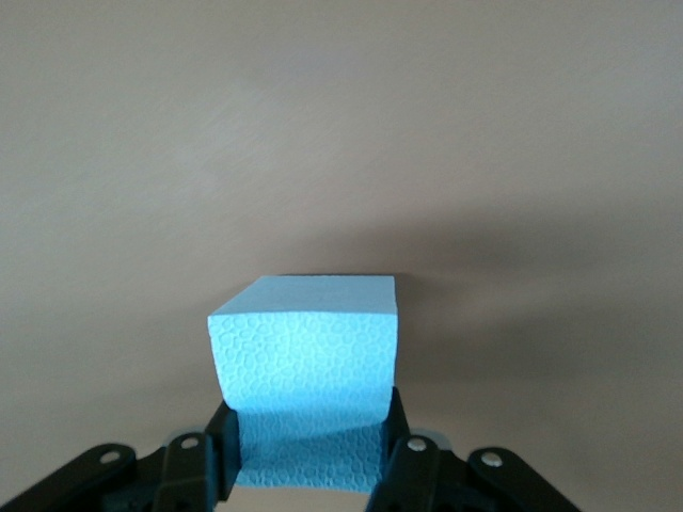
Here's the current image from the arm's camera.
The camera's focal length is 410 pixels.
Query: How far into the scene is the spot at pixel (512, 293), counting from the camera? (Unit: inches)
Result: Approximately 7.6 inches.
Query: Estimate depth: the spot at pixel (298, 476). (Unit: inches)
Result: Approximately 5.4 inches.
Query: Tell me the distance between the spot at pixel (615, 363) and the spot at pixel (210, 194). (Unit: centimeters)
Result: Approximately 20.9 centimeters.
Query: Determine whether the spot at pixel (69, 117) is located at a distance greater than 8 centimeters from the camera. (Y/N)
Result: Y.
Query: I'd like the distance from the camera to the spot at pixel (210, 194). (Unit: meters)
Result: Approximately 0.195 meters.
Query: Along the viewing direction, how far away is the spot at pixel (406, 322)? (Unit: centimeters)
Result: Approximately 19.8 centimeters.
